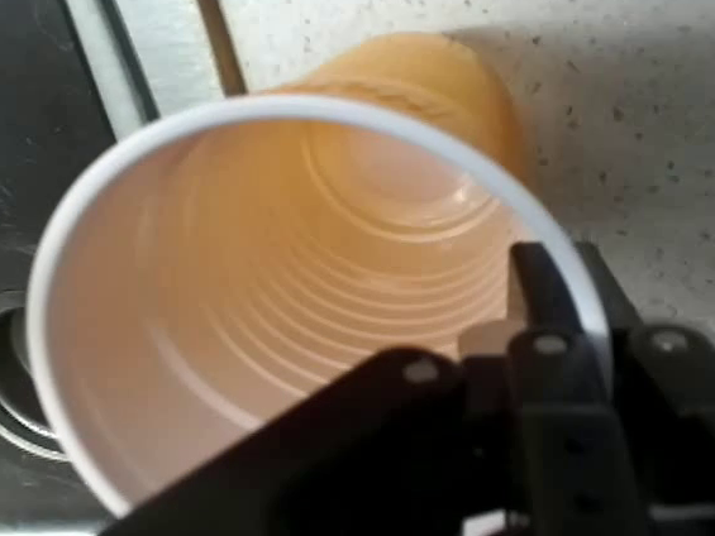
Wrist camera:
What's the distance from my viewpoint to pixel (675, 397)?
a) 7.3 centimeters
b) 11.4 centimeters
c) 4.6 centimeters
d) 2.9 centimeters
b
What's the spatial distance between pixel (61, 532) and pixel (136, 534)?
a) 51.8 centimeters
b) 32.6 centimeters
a
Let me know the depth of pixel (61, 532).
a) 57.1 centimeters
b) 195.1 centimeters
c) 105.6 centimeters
a
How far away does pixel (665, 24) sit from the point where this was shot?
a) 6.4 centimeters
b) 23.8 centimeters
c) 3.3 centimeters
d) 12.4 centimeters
b
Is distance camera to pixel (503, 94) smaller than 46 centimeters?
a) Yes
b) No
a
